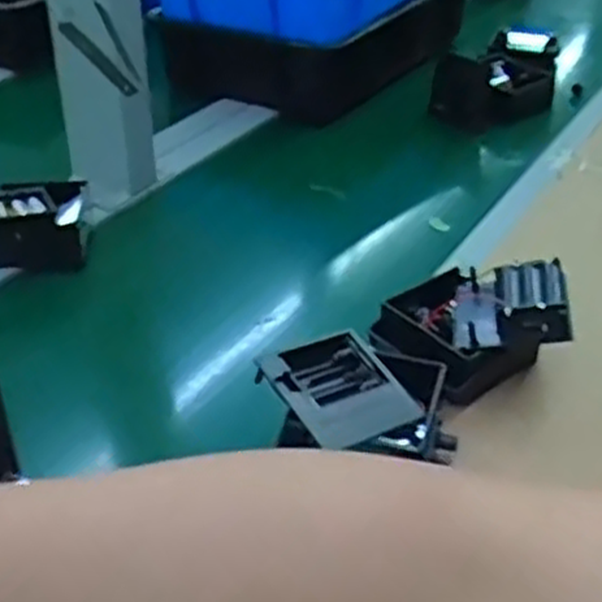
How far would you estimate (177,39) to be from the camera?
107.9 cm

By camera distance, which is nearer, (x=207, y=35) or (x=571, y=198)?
(x=571, y=198)

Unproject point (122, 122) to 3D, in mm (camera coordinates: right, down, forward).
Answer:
(-170, -170, 842)

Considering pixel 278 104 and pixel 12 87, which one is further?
pixel 12 87

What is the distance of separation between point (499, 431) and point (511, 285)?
10.1 centimetres

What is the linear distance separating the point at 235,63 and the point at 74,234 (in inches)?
14.68

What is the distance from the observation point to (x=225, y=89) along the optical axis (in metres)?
1.08

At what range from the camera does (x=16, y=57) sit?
1.25 meters

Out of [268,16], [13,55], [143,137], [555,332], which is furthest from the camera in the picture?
[13,55]

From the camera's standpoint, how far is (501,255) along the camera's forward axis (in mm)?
933

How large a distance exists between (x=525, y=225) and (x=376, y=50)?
0.27m

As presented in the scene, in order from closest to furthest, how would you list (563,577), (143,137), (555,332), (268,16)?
1. (563,577)
2. (555,332)
3. (143,137)
4. (268,16)

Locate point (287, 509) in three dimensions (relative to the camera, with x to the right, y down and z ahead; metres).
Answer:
(-0.005, 0.073, 0.321)

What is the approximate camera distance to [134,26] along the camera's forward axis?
31.39 inches

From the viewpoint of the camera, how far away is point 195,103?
1127 millimetres

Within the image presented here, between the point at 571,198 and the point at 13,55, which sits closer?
the point at 571,198

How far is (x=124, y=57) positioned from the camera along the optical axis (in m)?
0.81

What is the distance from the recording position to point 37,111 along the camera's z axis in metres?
1.30

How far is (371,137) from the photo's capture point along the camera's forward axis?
104.5cm

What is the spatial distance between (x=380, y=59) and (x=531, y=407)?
1.692ft

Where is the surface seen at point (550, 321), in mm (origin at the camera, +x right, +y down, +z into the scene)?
(165, 14, 597)

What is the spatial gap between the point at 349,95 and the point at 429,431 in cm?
56.6

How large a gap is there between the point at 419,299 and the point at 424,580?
0.39 metres
